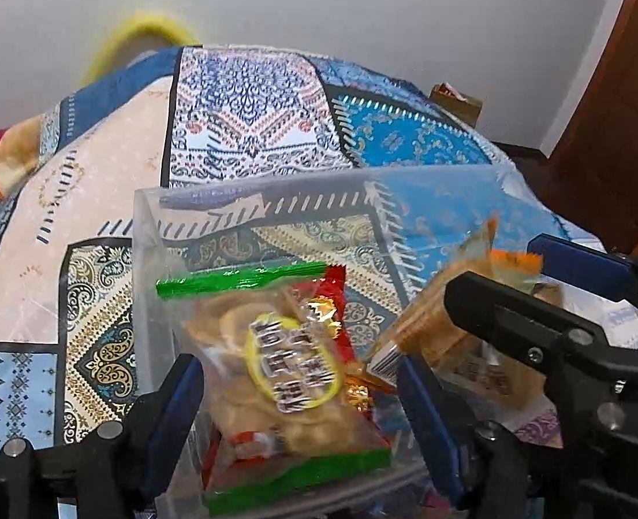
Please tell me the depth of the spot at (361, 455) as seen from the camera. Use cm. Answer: About 13.2 centimeters
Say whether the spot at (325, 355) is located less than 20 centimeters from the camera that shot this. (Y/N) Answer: Y
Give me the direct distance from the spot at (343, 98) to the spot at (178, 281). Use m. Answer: About 0.309 meters
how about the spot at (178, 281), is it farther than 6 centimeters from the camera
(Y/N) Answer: Y
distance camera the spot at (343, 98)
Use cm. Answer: About 37.8 centimeters
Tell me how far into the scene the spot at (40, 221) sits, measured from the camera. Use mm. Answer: About 229 millimeters
